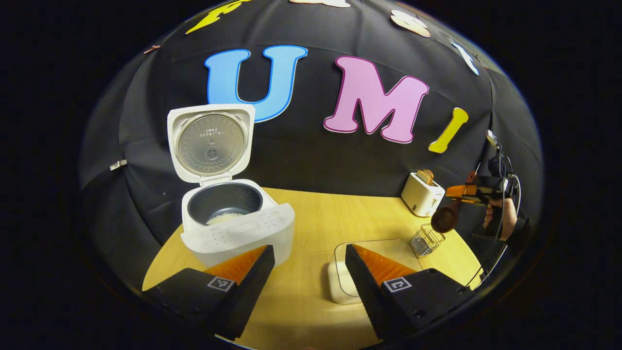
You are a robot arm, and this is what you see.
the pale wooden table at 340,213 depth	58.8 cm
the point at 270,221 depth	25.9 cm
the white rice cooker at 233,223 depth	23.3 cm
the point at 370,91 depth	38.0 cm
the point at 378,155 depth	55.7 cm
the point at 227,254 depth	18.9 cm
